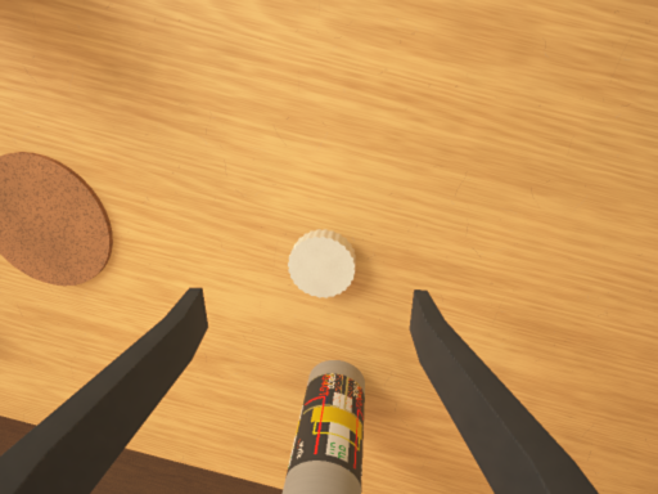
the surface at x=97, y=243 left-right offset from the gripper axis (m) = 0.16 left
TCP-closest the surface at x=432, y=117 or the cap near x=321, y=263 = cap near x=321, y=263
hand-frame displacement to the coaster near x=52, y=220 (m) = 0.19 left, 0.00 up, 0.11 forward
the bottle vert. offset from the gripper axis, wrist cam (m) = 0.10 down
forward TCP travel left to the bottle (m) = 0.02
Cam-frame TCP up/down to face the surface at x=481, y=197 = up
